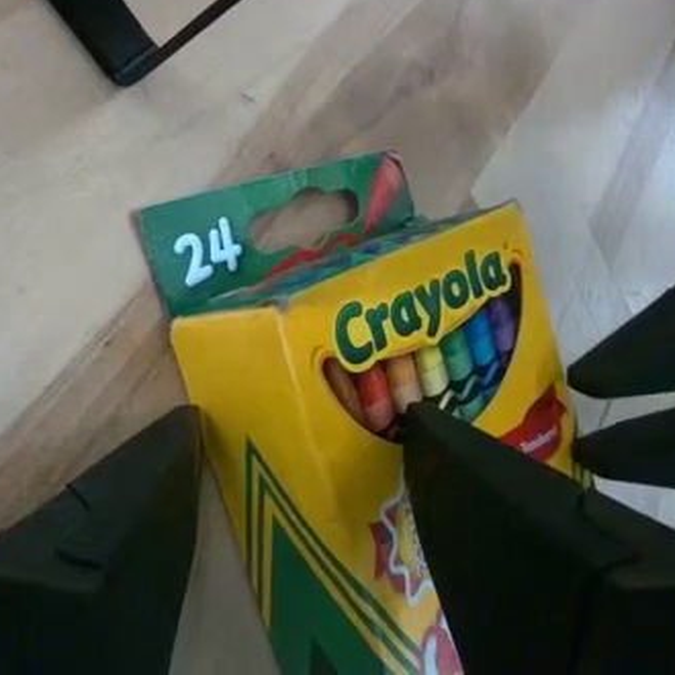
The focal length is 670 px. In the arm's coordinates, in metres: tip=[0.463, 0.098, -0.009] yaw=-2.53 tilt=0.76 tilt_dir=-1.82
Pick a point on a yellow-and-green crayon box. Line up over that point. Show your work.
Yellow-and-green crayon box: at (358, 326)
Going straight down, the gripper lands at: (306, 428)
Error right in the picture ≈ -0.001 m
Error up in the picture ≈ 0.016 m
Picture right, in the arm's axes = (cos(yaw), sin(yaw)) = (cos(-2.53), sin(-2.53)) = (-0.819, -0.574)
Picture up, in the arm's axes = (-sin(yaw), cos(yaw)) = (0.574, -0.819)
Move = error right * picture right + error up * picture up = -0.001 * (-0.819, -0.574) + 0.016 * (0.574, -0.819) = (0.010, -0.013) m
New position = tip + move = (0.463, 0.098) + (0.010, -0.013) = (0.473, 0.085) m
Distance to move = sqrt(0.010^2 + (-0.013)^2) = 0.016 m
Lined up before moving (within 0.02 m)? 0.016 < 0.02, so yes
